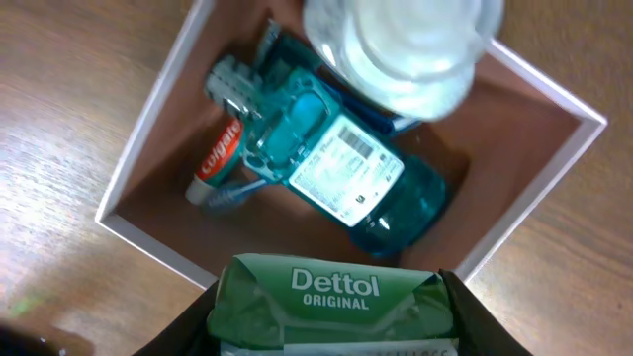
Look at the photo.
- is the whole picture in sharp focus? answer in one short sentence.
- no, a lot of it looks soft and a bit blurry.
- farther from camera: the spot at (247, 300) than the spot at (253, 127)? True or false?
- False
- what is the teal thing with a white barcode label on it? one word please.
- bottle
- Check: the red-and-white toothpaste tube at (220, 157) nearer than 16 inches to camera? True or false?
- True
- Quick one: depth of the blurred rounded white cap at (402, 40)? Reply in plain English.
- Roughly 3.2 inches.
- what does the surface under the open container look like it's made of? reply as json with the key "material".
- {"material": "wood"}
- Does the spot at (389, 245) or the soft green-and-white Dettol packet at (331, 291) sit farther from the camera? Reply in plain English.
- The spot at (389, 245) is the farther one.
